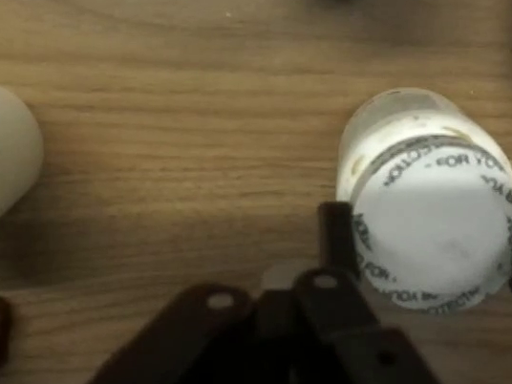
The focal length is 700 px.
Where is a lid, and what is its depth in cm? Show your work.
Pixel: (438, 208)
Opposite edges: (435, 135), (444, 312)
Size in pixels = √((444 − 435)² + (312 − 135)²) = 177 px
Real size ≈ 4.1 cm
Depth = focal length × real size ÷ size in pixels = 700 × 4.1 ÷ 177 = 16.2 cm
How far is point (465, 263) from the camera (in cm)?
15.7
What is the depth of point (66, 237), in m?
0.256
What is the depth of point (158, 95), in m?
0.244
